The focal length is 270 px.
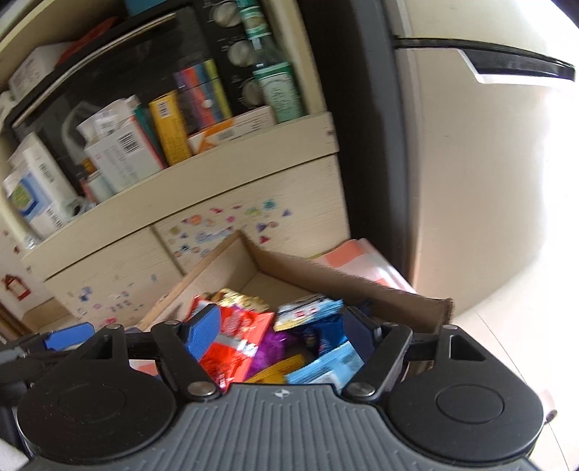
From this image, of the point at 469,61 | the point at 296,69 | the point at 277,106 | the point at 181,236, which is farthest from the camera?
the point at 181,236

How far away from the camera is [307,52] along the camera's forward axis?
0.853 ft

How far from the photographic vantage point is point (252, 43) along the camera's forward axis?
286 mm

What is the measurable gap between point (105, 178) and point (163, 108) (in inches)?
4.97

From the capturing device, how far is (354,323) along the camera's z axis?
0.113m

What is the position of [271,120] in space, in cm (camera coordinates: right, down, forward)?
(-1.3, -16.7, 32.7)

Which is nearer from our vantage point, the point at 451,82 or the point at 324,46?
the point at 451,82

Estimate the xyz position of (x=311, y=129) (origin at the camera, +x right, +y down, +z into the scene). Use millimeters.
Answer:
(37, -145, 310)

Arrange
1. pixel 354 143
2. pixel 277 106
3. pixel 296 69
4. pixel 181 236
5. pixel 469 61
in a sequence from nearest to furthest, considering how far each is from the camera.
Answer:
1. pixel 469 61
2. pixel 296 69
3. pixel 277 106
4. pixel 181 236
5. pixel 354 143

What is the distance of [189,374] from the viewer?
62 millimetres

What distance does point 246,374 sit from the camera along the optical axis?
232 millimetres

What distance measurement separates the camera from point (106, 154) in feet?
0.853

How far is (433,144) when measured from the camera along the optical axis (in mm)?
242

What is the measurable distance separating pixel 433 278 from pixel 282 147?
31.2cm

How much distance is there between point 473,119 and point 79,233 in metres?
0.534

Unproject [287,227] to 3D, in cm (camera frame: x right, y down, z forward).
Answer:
(0.8, -2.9, 38.7)

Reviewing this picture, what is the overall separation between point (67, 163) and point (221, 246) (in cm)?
30.4

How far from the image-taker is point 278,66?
28.8 centimetres

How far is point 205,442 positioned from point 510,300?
0.755m

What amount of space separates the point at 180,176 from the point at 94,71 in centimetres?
23.7

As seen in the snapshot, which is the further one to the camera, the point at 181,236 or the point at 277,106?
the point at 181,236

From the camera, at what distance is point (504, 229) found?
1.205ft

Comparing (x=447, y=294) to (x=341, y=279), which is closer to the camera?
(x=341, y=279)
